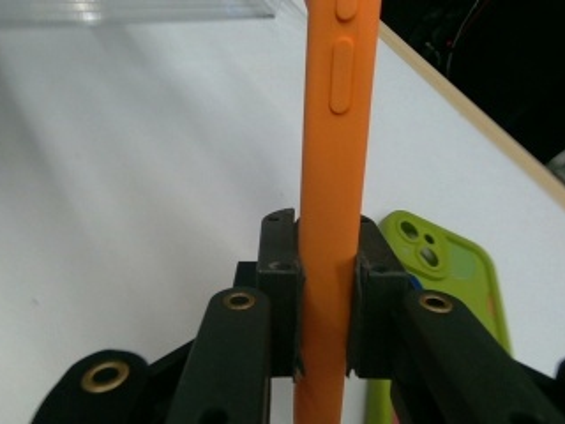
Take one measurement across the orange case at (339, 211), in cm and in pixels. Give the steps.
Actual size: about 1.2 cm
Edges: (301, 210), (361, 212)
Size in the image = sqrt((361 - 301)^2 + (212 - 210)^2) = 60 px
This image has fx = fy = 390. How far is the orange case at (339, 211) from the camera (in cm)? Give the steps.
Depth = focal length * actual size / size in the image = 390 * 1.2 / 60 = 7.8 cm
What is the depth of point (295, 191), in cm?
22.3
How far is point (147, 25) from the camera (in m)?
0.270
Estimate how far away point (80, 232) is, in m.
0.163
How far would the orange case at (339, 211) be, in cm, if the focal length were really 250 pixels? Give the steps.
Depth = focal length * actual size / size in the image = 250 * 1.2 / 60 = 5.0 cm
